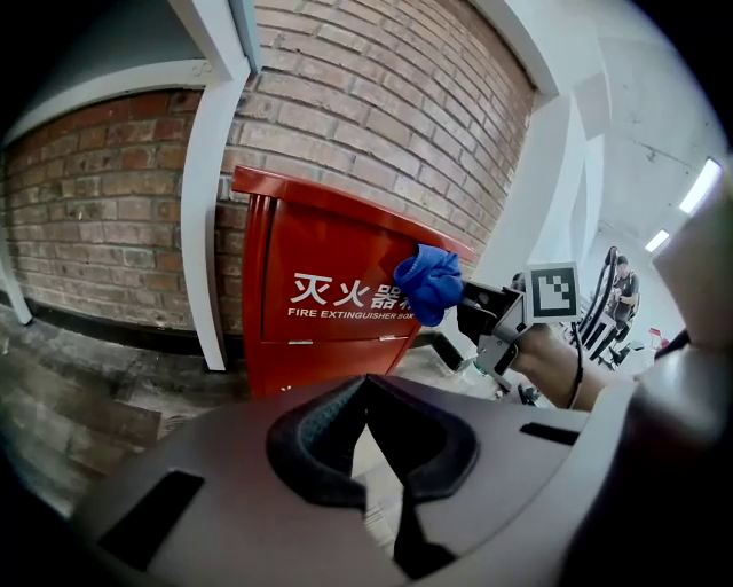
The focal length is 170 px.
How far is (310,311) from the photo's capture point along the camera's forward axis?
0.755 feet

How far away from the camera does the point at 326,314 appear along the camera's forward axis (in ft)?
0.799

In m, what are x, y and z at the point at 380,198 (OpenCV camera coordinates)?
(0.038, -0.238, 0.409)

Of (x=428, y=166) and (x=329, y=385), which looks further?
(x=428, y=166)

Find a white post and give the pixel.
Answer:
[212, 205]

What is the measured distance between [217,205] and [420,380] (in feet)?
2.863

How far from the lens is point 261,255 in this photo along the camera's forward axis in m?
0.168

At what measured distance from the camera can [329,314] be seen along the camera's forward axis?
0.245 meters

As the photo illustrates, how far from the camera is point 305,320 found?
0.235 m

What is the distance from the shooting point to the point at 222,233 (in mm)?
303

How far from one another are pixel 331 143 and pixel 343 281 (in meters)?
0.316

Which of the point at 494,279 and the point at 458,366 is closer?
the point at 494,279

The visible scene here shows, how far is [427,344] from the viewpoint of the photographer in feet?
2.849

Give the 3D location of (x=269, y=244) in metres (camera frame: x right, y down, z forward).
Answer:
(-0.102, -0.050, 0.166)

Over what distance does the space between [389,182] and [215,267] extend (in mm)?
473

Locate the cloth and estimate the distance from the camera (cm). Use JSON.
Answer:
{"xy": [428, 284], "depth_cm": 23.3}

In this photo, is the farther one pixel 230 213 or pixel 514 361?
pixel 230 213

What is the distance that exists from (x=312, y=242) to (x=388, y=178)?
1.081 ft

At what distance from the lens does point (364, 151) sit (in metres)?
0.332
